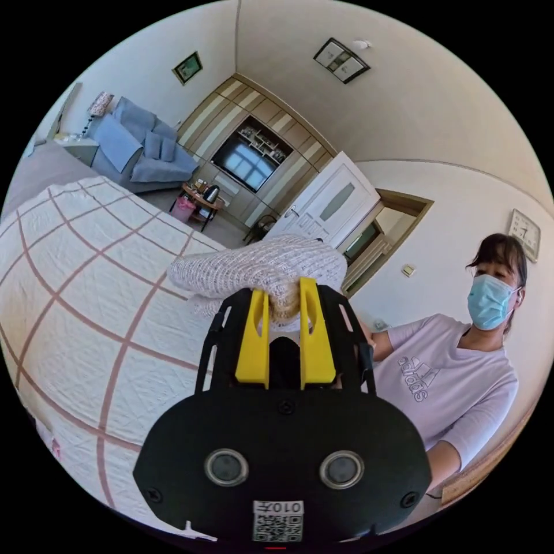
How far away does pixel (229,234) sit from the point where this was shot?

3.027 m

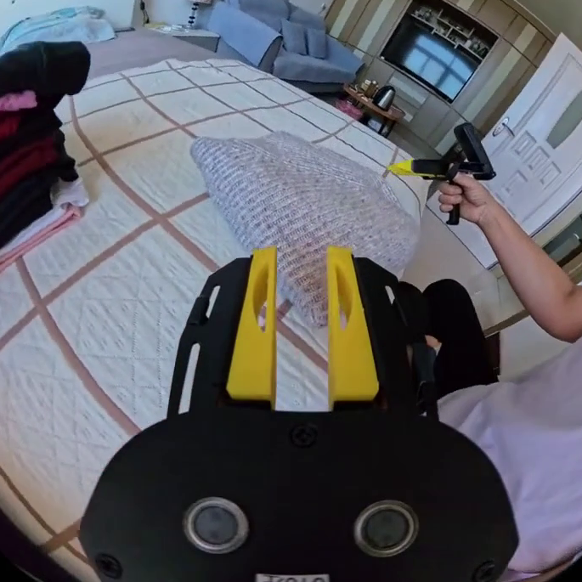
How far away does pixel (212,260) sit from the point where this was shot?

0.298 m

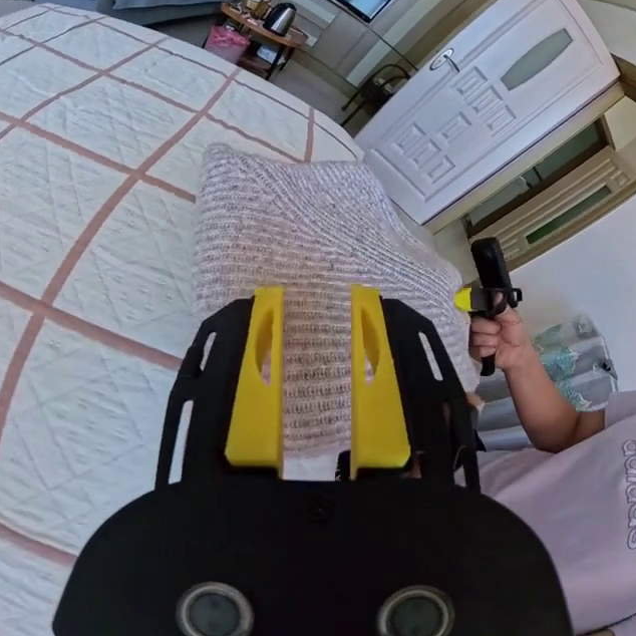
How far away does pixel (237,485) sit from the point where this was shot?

0.053 m

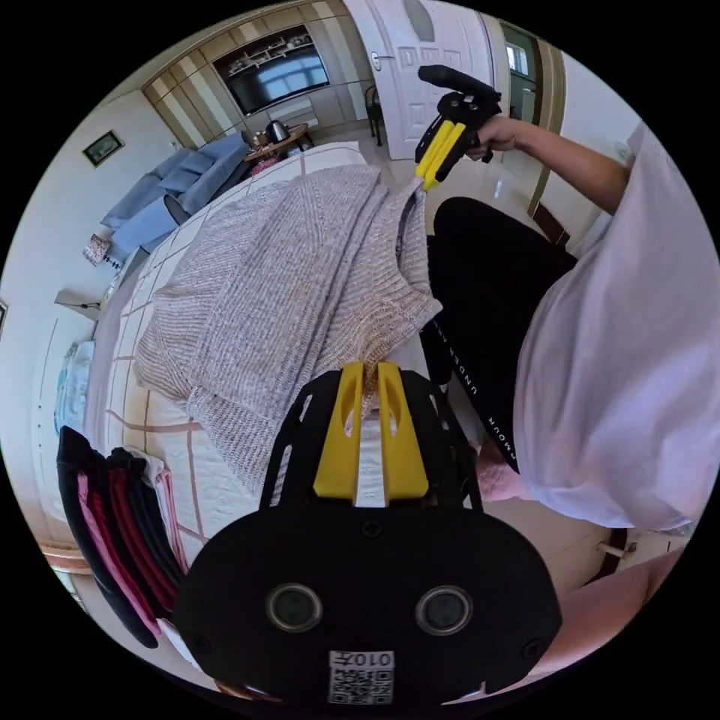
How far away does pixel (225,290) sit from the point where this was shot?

0.270 m

